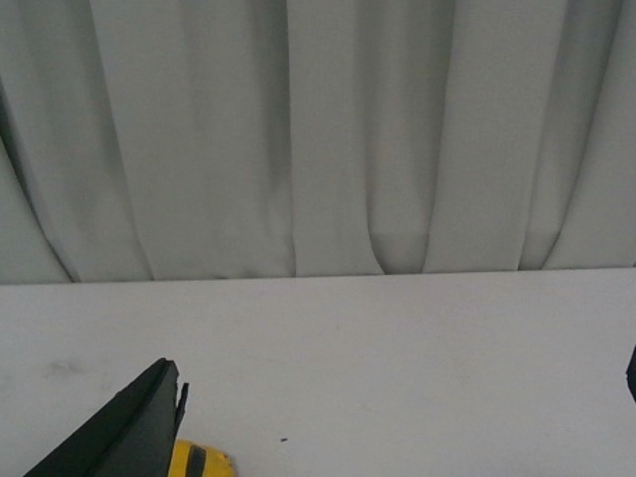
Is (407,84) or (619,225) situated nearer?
(407,84)

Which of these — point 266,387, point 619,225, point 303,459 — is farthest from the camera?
point 619,225

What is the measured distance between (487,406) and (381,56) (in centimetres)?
28.3

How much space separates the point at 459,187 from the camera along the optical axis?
0.494 metres

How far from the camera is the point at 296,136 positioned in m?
0.462

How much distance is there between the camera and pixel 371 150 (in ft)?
1.582

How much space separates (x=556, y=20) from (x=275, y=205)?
0.906 ft

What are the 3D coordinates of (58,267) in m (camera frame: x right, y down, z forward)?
(-0.263, 0.029, 0.572)

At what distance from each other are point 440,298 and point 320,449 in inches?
8.14

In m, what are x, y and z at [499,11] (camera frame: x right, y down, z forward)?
(0.131, -0.164, 0.398)

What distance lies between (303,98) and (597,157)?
259mm

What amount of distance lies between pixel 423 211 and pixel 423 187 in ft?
0.089

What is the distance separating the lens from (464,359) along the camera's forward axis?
1.529ft

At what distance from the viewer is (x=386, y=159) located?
48.9 cm

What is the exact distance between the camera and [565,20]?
16.51 inches

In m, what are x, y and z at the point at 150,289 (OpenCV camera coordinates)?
(-0.169, 0.052, 0.573)

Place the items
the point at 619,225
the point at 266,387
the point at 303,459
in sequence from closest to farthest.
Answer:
the point at 303,459
the point at 266,387
the point at 619,225

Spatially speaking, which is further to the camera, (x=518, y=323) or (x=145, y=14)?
(x=518, y=323)

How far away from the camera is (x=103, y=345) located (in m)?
0.504

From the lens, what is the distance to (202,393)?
0.449 meters

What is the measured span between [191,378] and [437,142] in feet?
0.943

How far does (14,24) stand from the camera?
0.415 m

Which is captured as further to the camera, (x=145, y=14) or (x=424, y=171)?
(x=424, y=171)
